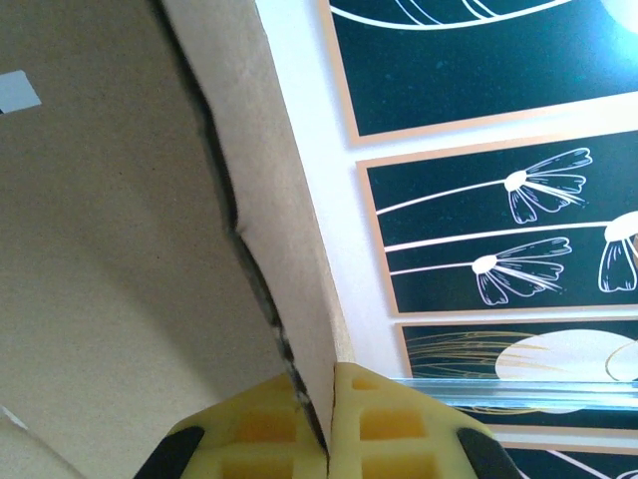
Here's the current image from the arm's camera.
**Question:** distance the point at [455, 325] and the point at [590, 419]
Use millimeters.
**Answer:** roughly 346 millimeters

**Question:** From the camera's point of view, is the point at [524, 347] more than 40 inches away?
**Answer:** no

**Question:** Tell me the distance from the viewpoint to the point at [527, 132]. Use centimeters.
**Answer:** roughly 40.4 centimeters

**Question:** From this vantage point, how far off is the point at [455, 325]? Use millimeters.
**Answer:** roughly 677 millimeters

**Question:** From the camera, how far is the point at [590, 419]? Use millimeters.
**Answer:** roughly 740 millimeters

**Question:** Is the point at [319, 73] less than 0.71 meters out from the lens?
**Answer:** yes

